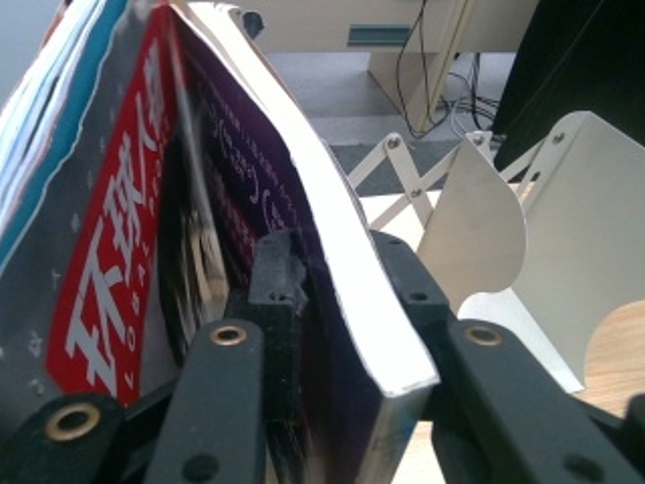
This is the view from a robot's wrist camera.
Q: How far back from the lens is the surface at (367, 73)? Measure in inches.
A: 84.5 in
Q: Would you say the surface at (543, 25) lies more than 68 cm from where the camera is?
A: yes
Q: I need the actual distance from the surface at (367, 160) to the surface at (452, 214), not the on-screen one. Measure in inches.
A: 3.4 in
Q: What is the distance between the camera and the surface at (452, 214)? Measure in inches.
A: 13.9 in
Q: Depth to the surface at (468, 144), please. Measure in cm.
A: 32.4 cm
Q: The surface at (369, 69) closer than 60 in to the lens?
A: no
